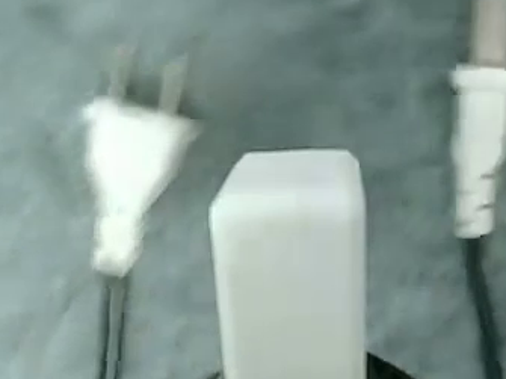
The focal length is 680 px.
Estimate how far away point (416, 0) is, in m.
0.158
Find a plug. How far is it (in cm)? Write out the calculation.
Pixel: (139, 144)
Endpoints: (87, 142), (169, 180)
Size in pixels = sqrt((169 - 87)**2 + (180 - 142)**2) = 90 px
Physical size ~ 2.0 cm
Distance from the camera = focal length * physical size / size in pixels = 680 * 2.0 / 90 = 15.1 cm
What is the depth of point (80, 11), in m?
0.164
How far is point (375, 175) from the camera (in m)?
0.165
